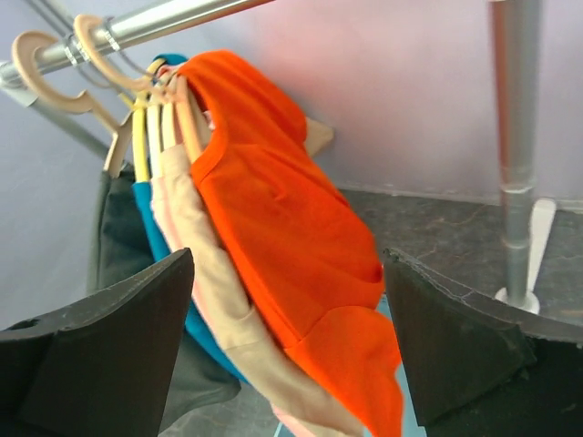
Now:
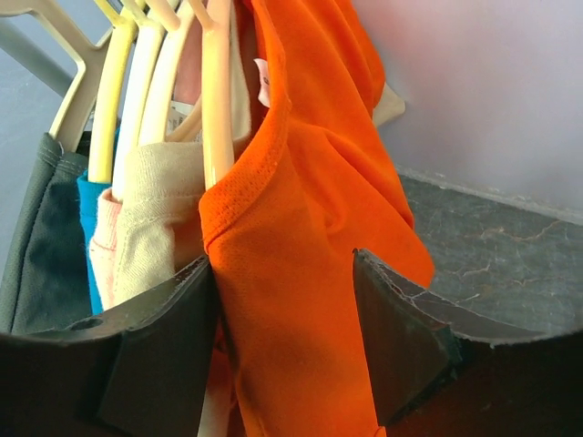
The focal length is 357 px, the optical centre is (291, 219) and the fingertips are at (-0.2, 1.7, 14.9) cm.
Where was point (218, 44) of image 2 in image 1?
[184, 108]
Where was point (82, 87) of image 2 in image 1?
[117, 144]
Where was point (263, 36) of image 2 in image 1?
[205, 101]
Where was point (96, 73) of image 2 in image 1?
[123, 137]
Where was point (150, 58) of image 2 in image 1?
[157, 118]
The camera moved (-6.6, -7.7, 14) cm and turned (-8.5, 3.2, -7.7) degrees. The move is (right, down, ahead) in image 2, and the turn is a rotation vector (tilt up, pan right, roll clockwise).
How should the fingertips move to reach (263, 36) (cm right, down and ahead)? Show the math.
Same point in image 1: (205, 101)
Lens distortion: small
Corrected for the turn = (205, 101) rotated by (8.5, -3.2, 7.7) degrees = (199, 24)
Shift in x = 199 - 263 = -64 px
Pixels from centre = 199 - 291 = -92 px
Depth = (focal length · move right - pixels from centre · move ahead) / shift = (357 · (-6.6) - (-92) · 14) / (-64) = (-2356.2 - (-1288)) / (-64) = -1068.2 / (-64) = 16.7 cm
Right of the camera = (x - centre x) · depth / focal length = (263 - 291) · 16.7 / 357 = -1.3 cm
Down from the camera = (y - centre y) · depth / focal length = (36 - 219) · 16.7 / 357 = -8.6 cm
Offset = (right, down, depth) - fingertips = (-1.3, -8.6, 16.7) - (-0.2, 1.7, 14.9) = (-1.1, -10.3, 1.8) cm
Between the fingers? no
